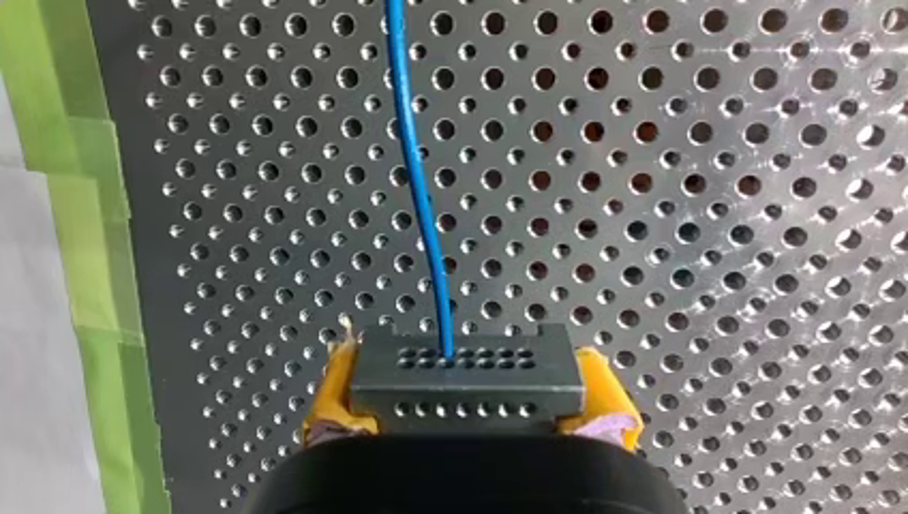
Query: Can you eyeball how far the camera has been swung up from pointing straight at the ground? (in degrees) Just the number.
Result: 23
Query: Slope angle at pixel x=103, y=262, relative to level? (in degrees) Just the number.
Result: 1
